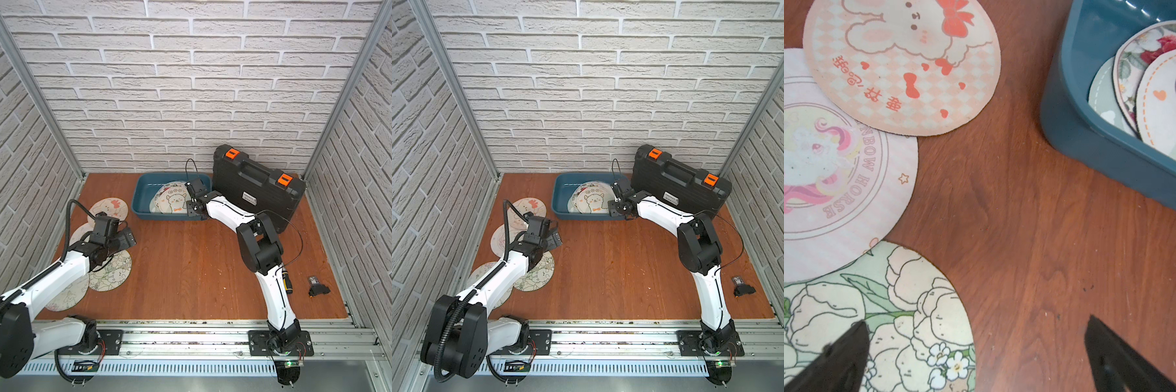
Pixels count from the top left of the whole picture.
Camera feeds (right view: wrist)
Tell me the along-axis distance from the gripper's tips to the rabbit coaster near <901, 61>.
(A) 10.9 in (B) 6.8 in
B
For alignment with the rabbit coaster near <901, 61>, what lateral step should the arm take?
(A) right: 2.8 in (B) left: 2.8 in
B
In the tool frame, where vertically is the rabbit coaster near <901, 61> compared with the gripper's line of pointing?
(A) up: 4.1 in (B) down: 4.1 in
A
